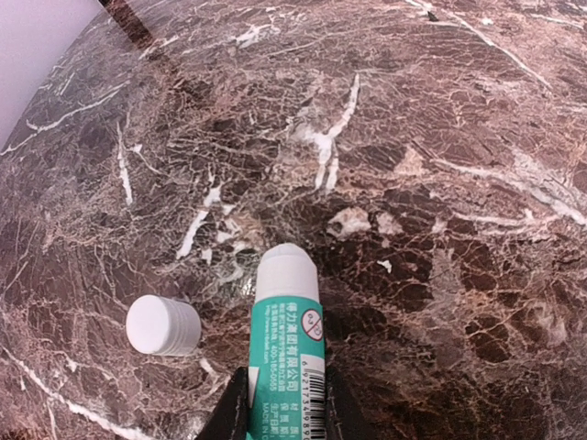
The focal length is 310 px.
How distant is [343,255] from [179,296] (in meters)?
0.074

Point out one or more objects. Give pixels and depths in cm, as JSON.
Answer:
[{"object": "loose cap", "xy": [163, 324], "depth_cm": 10.5}, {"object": "glue stick", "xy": [285, 340], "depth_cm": 8.3}]

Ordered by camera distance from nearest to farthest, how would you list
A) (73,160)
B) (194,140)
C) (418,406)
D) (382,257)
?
(418,406) < (382,257) < (194,140) < (73,160)

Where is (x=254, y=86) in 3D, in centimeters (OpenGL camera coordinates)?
(-1.8, 7.8, -17.1)

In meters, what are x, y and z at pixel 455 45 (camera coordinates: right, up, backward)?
(0.096, 0.099, -0.140)

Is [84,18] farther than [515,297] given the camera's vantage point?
Yes

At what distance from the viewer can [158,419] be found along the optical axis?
0.370ft

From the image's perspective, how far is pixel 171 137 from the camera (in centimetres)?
17.7

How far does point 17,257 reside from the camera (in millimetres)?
196

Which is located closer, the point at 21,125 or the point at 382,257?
the point at 382,257

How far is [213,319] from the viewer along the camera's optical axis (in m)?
0.124

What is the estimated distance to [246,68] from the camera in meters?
0.181

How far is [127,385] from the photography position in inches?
4.85

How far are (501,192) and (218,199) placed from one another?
0.125 m

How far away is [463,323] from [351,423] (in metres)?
0.059

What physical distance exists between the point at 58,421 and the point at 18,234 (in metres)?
0.167

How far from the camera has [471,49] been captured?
0.446ft

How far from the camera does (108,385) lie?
12.6 cm
